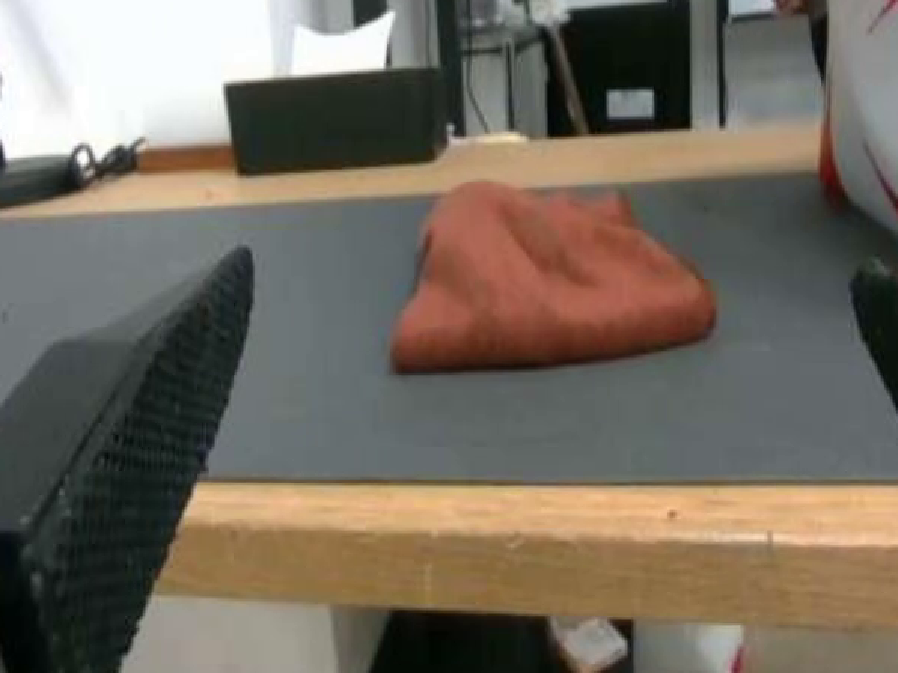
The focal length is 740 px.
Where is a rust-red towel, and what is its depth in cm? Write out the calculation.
Pixel: (534, 277)
Endpoints: (419, 278), (683, 264)
Size in pixels = √((683 − 419)² + (278 − 264)²) = 264 px
Real size ≈ 12.3 cm
Depth = focal length × real size ÷ size in pixels = 740 × 12.3 ÷ 264 = 34.5 cm
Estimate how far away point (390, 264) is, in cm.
46.3
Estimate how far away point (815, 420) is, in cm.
26.1
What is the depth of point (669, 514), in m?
0.225
